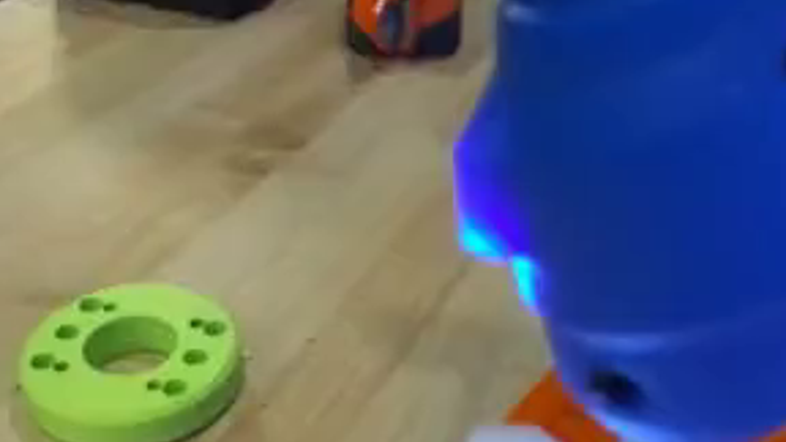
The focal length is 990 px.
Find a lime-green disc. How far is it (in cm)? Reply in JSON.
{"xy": [107, 405], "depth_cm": 38.0}
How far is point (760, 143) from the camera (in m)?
0.104
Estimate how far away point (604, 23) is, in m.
0.105
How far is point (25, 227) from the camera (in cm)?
50.9
